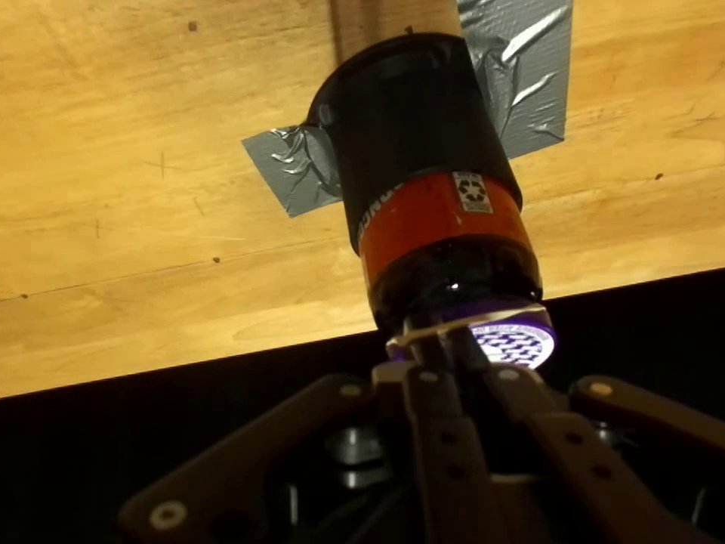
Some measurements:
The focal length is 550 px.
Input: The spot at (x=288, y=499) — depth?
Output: 10.2cm.
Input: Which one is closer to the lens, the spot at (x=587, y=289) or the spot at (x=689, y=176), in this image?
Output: The spot at (x=689, y=176).
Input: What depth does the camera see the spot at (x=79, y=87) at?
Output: 24.2cm.
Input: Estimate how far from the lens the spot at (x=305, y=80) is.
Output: 26.0cm.
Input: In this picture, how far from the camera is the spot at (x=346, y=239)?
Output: 37.6cm.
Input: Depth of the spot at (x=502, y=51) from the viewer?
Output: 26.4cm.
